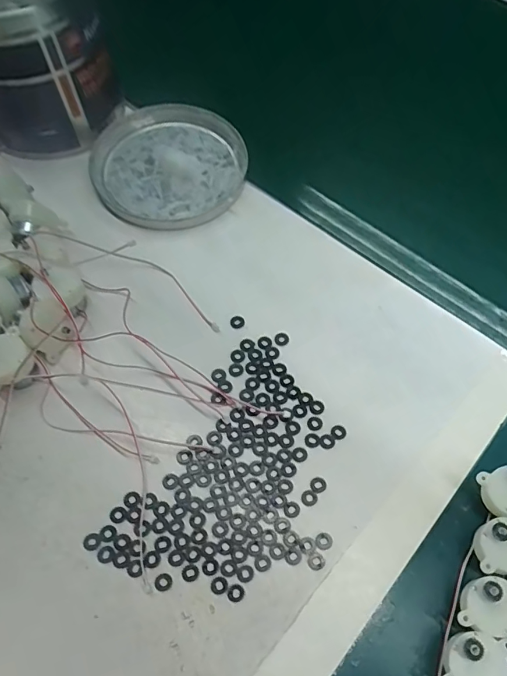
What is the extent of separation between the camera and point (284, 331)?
34.9 centimetres

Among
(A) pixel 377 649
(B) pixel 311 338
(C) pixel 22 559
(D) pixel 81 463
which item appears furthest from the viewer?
(B) pixel 311 338

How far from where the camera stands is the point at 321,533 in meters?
0.266

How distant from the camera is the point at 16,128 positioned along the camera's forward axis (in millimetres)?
419

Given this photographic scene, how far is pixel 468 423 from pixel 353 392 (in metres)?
0.084

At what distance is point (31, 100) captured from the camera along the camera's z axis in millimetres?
407

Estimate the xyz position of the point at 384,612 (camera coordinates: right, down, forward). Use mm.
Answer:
(79, 165, 239)

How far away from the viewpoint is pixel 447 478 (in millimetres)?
281

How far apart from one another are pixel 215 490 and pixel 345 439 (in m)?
0.094

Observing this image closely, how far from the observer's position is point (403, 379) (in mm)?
322

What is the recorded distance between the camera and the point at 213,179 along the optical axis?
1.408ft

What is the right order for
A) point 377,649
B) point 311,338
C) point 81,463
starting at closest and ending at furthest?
point 377,649
point 81,463
point 311,338

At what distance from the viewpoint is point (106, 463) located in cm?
29.8

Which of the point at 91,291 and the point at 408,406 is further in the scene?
the point at 91,291

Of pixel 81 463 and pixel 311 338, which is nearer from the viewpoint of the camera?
pixel 81 463

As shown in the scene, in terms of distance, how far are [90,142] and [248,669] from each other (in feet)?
1.409

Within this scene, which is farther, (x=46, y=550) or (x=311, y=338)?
(x=311, y=338)

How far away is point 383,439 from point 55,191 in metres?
0.334

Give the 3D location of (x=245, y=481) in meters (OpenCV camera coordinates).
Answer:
(-0.004, 0.096, 0.287)

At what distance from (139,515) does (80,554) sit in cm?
4.1

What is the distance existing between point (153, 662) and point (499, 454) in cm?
25.8

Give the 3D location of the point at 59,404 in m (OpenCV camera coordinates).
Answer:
(-0.132, 0.051, 0.322)

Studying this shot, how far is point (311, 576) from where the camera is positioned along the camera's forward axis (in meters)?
0.253
